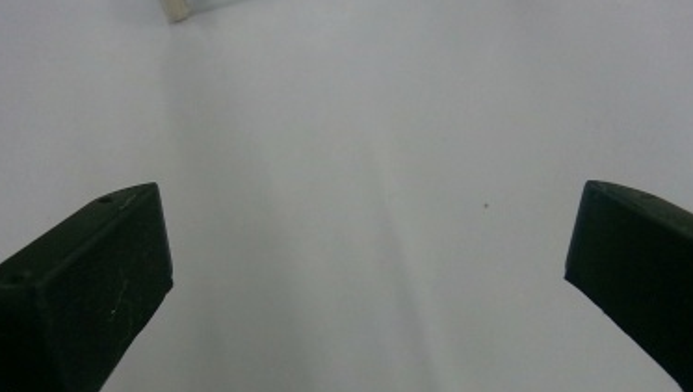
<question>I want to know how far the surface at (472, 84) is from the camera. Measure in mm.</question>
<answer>226 mm</answer>
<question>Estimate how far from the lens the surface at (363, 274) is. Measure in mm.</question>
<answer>210 mm</answer>
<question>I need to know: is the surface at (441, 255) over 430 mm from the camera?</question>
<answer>no</answer>
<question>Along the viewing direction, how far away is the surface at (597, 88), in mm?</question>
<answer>226 mm</answer>
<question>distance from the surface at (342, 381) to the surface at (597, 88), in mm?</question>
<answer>210 mm</answer>
